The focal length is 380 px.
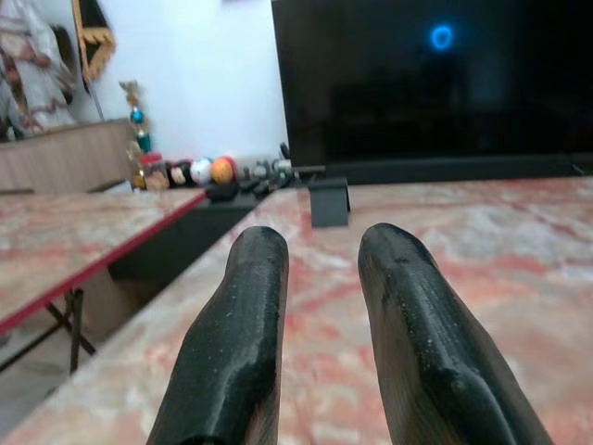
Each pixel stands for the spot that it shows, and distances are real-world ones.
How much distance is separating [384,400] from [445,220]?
58.4 centimetres

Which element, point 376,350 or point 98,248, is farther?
point 98,248

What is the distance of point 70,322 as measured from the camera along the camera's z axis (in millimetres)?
980

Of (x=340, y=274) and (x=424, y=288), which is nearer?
(x=424, y=288)

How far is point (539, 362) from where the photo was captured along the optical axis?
31.6 centimetres

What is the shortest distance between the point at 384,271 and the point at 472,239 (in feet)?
1.677

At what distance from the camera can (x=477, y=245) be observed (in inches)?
20.54

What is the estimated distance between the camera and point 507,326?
362 mm

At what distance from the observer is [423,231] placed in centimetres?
58.7

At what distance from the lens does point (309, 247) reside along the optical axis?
59.0 cm

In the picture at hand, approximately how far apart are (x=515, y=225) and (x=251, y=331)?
601 mm

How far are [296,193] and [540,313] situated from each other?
581mm

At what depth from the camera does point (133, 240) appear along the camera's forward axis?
29.76 inches

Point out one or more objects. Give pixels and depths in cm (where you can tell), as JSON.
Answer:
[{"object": "large dark television screen", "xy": [435, 83]}, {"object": "small black stand", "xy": [329, 201], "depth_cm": 65.2}]

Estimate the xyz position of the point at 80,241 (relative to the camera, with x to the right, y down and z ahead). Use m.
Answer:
(-0.448, 0.039, 0.773)

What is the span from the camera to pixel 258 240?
9.5 cm

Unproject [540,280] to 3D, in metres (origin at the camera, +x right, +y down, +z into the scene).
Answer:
(0.275, 0.066, 0.425)

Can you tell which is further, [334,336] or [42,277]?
[42,277]
